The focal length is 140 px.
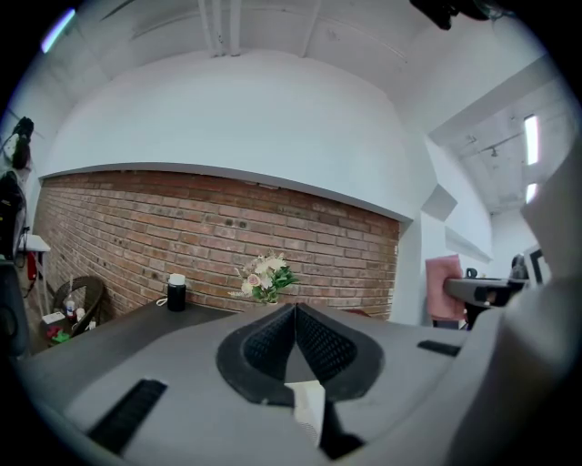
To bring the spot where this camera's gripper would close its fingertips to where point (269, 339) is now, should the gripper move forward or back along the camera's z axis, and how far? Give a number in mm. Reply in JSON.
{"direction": "back", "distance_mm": 39}

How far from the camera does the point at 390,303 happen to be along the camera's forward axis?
80.8 cm

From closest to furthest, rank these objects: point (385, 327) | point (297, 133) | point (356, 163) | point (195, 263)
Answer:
1. point (385, 327)
2. point (195, 263)
3. point (297, 133)
4. point (356, 163)

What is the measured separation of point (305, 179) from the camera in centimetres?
62.1

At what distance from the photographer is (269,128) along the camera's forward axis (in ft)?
2.02

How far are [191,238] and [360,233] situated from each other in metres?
0.97

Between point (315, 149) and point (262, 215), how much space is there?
44.7 centimetres

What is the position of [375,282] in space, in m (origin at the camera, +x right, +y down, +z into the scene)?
(0.538, 0.324, 0.796)

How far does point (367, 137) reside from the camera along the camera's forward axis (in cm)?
76.3

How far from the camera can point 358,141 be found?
73.6cm

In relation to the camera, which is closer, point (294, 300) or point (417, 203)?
point (294, 300)

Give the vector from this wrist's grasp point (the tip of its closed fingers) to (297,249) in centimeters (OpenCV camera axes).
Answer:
(1.5, 3.3, 60.5)

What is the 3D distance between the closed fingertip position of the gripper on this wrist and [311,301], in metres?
0.67

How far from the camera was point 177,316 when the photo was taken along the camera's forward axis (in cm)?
41.1

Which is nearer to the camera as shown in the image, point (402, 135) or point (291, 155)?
point (291, 155)

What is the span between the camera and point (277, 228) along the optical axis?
0.71m

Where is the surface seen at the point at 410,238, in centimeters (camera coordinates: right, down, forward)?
(81.6, 3.1, 78.4)

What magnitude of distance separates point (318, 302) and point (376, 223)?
0.63 meters

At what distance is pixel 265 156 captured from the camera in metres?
0.59

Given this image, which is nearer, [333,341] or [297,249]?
[333,341]

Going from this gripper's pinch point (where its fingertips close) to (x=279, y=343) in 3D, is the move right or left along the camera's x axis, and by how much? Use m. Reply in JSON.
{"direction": "left", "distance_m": 0.018}

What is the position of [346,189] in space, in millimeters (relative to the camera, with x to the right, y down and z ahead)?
(272, -227, 665)

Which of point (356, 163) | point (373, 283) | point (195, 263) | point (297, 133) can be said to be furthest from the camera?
point (373, 283)

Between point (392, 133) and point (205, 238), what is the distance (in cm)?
156.7

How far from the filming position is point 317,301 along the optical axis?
70.2cm

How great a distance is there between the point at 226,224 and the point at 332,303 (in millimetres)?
720

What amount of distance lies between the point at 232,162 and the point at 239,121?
27.7 cm
